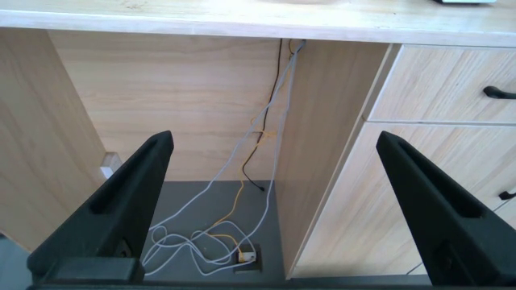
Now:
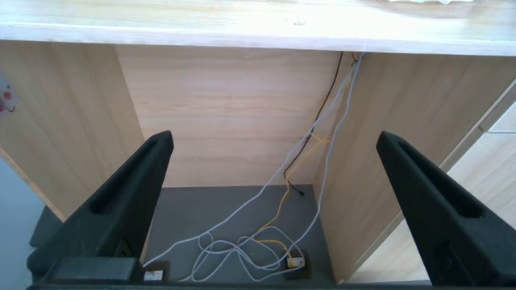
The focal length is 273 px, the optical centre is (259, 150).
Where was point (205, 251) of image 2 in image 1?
[156, 245]
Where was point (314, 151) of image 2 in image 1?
[269, 147]
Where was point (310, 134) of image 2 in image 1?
[262, 128]
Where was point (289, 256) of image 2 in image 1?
[239, 251]
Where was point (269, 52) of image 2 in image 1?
[208, 45]
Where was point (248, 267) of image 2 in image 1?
[198, 260]
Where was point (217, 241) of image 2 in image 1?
[170, 235]
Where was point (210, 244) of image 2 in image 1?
[162, 238]
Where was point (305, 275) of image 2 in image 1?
[257, 270]
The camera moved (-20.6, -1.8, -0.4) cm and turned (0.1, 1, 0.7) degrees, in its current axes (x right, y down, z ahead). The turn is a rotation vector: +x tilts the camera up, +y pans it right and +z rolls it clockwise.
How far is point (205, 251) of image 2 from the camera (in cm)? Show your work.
Same point in image 1: (156, 245)
Lens distortion: small
With the camera's turn undone = (156, 245) rotated by (-0.1, -1, -0.7) degrees = (152, 247)
Parallax in x = 152 − 205 = -53 px
Pixels from centre = 152 − 259 = -107 px
Depth = (focal length × move right − pixels from centre × move ahead) / parallax = (273 × (-20.6) − (-107) × (-0.4)) / (-53) = (-5623.8 − 42.8) / (-53) = -5666.6 / (-53) = 106.9 cm
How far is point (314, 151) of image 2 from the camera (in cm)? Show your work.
Same point in image 1: (269, 147)
Lens distortion: small
With the camera's turn undone = (269, 147) rotated by (-0.1, -1, -0.7) degrees = (264, 147)
Parallax in x = 264 − 314 = -50 px
Pixels from centre = 264 − 259 = 5 px
Depth = (focal length × move right − pixels from centre × move ahead) / parallax = (273 × (-20.6) − 5 × (-0.4)) / (-50) = (-5623.8 − (-2)) / (-50) = -5621.8 / (-50) = 112.4 cm
